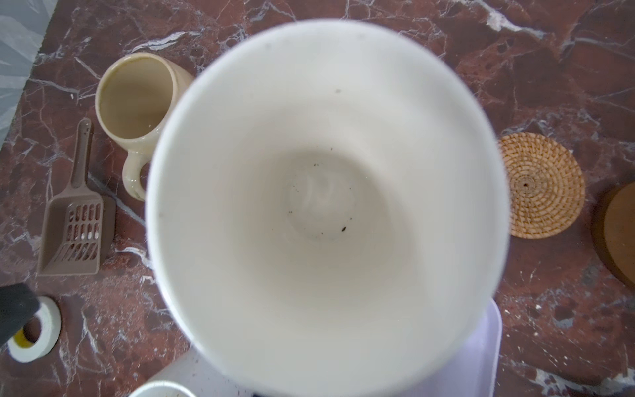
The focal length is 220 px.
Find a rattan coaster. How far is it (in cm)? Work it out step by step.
Location: (545, 179)
Endpoints: (537, 134), (551, 235)
Span in pixels = sqrt((551 - 537)^2 + (235 - 134)^2) = 102 px
Real span: about 10.1 cm
Distance from the camera = focal length * real span / span in pixels = 220 * 10.1 / 102 = 21.8 cm
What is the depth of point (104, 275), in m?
0.300
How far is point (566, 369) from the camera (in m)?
0.218
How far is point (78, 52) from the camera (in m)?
0.359
